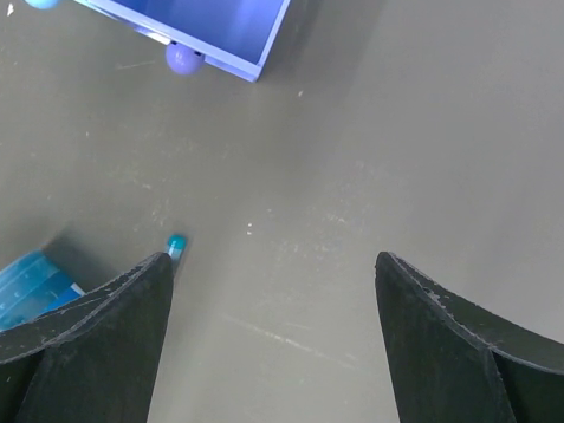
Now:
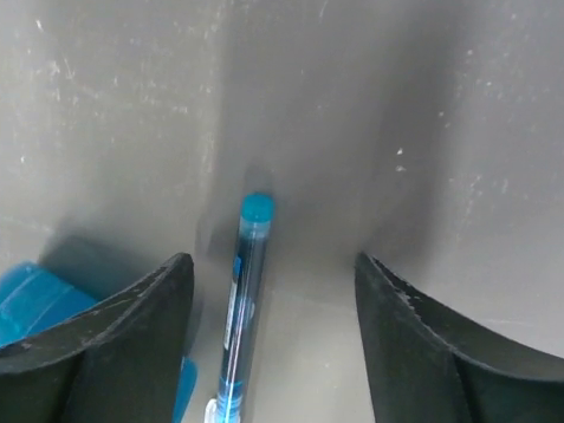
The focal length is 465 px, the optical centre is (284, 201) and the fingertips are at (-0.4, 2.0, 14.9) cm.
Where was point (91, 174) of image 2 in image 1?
[89, 208]
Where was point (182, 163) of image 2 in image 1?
[141, 212]
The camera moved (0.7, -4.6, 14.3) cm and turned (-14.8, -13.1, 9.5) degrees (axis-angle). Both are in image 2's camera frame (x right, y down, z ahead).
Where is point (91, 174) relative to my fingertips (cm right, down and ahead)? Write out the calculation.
Same point in image 1: (89, 208)
Lens distortion: small
With the camera's turn undone = (89, 208) rotated by (14.8, 13.1, -9.5) degrees = (196, 112)
Disparity in x = 196 - 91 = 105 px
Pixels from centre = 196 - 284 = -88 px
Depth = (focal length · move right - pixels from centre · move ahead) / disparity = (465 · 0.7 - (-88) · 14.3) / 105 = (325.5 - (-1258.4)) / 105 = 1583.9 / 105 = 15.1 cm
Right of the camera = (x - centre x) · depth / focal length = (91 - 284) · 15.1 / 465 = -6.3 cm
Down from the camera = (y - centre y) · depth / focal length = (174 - 201) · 15.1 / 465 = -0.9 cm
From the fingertips = (right, down, depth) - fingertips = (-6.3, -0.9, 15.1) - (-0.4, 2.0, 14.9) = (-5.9, -2.9, 0.2) cm
Is that point where the fingertips would close? no
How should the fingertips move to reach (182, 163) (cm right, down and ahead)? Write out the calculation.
Same point in image 1: (141, 212)
Lens distortion: small
With the camera's turn undone = (141, 212) rotated by (14.8, 13.1, -9.5) degrees = (244, 107)
Disparity in x = 244 - 182 = 62 px
Pixels from centre = 244 - 284 = -40 px
Depth = (focal length · move right - pixels from centre · move ahead) / disparity = (465 · 0.7 - (-40) · 14.3) / 62 = (325.5 - (-572)) / 62 = 897.5 / 62 = 14.5 cm
Right of the camera = (x - centre x) · depth / focal length = (182 - 284) · 14.5 / 465 = -3.2 cm
Down from the camera = (y - centre y) · depth / focal length = (163 - 201) · 14.5 / 465 = -1.2 cm
From the fingertips = (right, down, depth) - fingertips = (-3.2, -1.2, 14.5) - (-0.4, 2.0, 14.9) = (-2.8, -3.2, -0.4) cm
Is that point where the fingertips would close? no
